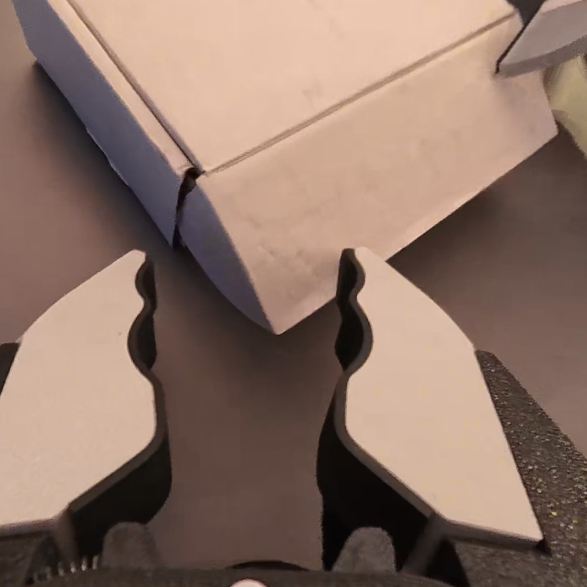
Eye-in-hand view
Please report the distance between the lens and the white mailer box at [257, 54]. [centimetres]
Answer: 14.4 cm.
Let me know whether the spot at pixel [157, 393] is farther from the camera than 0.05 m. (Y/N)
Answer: Y.
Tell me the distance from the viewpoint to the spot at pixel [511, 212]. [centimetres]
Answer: 23.5 cm.
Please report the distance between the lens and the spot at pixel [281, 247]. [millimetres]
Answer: 139 mm.
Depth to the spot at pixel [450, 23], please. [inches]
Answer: 6.8 in.
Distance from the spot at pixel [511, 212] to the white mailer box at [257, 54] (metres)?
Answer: 0.151 m.
